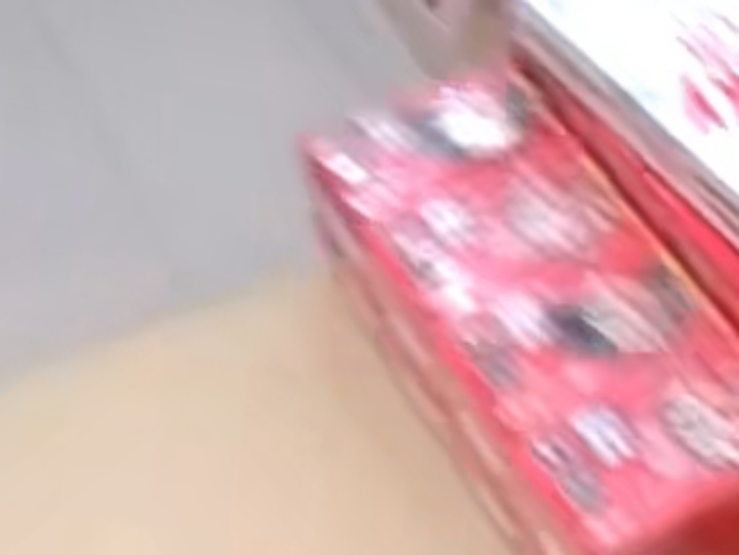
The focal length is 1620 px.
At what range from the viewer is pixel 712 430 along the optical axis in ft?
1.611

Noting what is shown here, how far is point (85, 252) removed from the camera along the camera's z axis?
6.674 feet

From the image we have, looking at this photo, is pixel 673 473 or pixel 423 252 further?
pixel 423 252

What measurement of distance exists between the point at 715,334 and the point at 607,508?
7.7 cm

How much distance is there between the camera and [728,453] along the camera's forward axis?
0.478 meters

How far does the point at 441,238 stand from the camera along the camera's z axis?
1.790ft

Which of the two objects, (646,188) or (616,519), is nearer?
(616,519)

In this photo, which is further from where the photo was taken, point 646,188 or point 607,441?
point 646,188

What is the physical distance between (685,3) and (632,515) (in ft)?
0.599

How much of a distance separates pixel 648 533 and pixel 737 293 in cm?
8.4

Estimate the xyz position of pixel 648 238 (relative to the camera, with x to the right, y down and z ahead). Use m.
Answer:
(0.094, -0.013, 0.541)

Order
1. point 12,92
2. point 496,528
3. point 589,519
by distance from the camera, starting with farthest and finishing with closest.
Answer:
point 12,92
point 496,528
point 589,519

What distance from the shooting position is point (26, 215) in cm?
199.7

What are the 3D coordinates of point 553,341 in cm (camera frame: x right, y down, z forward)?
(5.9, 2.1, 51.8)

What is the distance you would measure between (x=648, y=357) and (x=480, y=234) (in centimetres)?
7.5

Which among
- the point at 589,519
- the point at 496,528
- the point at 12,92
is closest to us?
the point at 589,519

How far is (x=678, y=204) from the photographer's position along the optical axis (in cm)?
52.1

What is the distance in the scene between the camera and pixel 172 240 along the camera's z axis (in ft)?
6.843

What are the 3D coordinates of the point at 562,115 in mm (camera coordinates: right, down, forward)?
(69, -58, 574)

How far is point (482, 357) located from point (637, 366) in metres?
0.050

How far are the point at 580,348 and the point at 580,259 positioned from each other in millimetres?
38

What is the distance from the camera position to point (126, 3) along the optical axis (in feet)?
6.796

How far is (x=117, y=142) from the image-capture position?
2.062 meters
